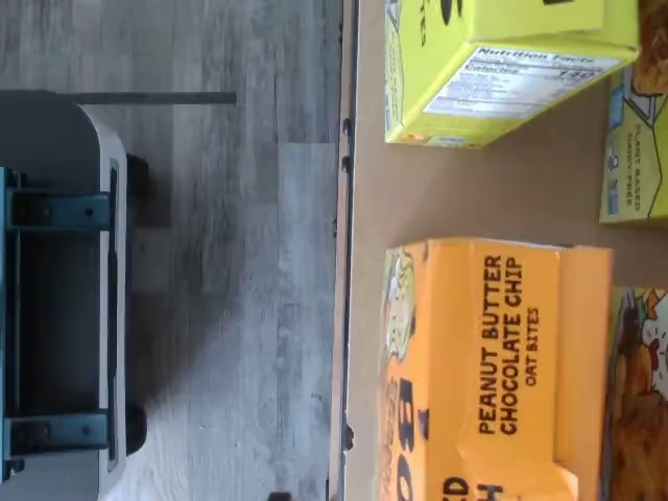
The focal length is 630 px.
| depth to the surface at 303,338 | 103.8 cm. |
| distance between the surface at 233,157 and the surface at 175,161 | 9.5 cm. |
| measured distance the surface at 127,32 to the surface at 45,350 | 57.6 cm. |
| distant one of the surface at 127,32, the surface at 45,350 | The surface at 127,32. |
| the surface at 47,474 distance from lens | 70.9 cm. |
